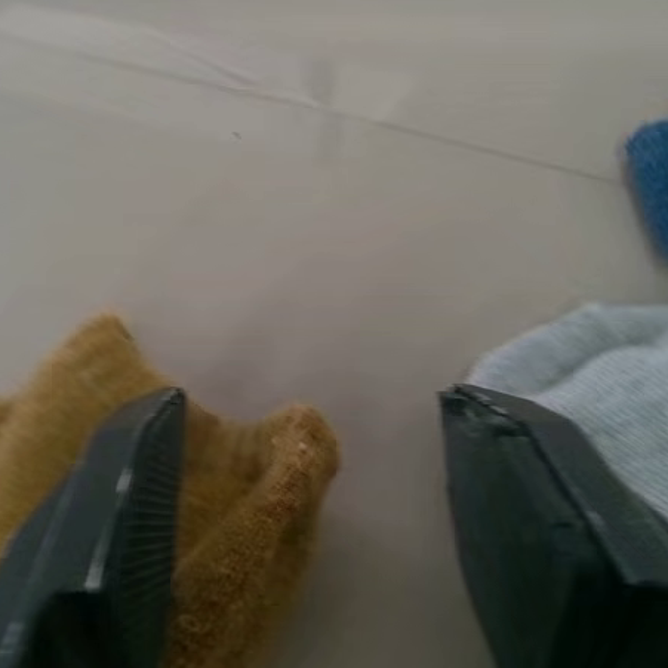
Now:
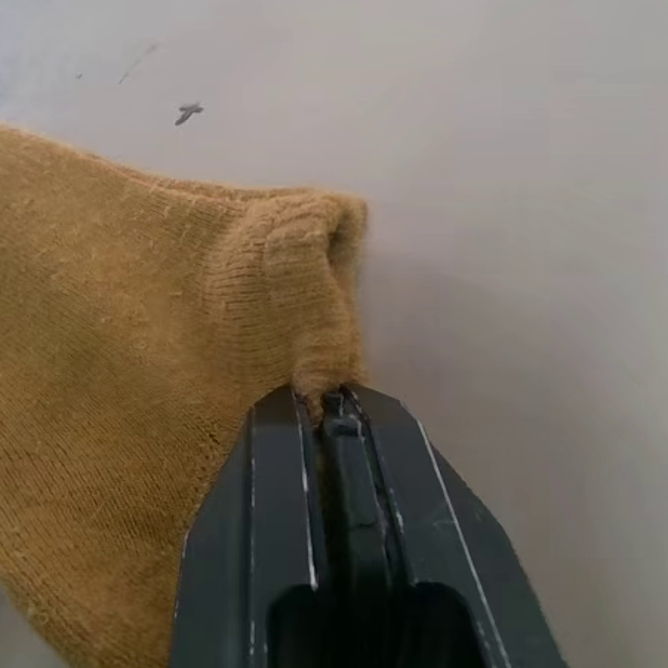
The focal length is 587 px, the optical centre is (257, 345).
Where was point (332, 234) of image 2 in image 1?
moved
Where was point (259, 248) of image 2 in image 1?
moved
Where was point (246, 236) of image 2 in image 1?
moved
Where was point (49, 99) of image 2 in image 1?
out of view
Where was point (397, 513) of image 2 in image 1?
on the gripper
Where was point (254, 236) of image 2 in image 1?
moved
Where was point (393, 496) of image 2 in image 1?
on the gripper
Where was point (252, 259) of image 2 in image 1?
moved
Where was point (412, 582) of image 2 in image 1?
on the gripper
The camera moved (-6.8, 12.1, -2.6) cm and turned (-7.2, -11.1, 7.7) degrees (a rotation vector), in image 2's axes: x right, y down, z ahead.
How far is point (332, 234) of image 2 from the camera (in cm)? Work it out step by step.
Match in image 1: it moved, so can't triangulate
Estimated depth ≈ 9.8 cm
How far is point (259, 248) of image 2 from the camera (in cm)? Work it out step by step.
Match in image 1: it moved, so can't triangulate
Estimated depth ≈ 9.6 cm
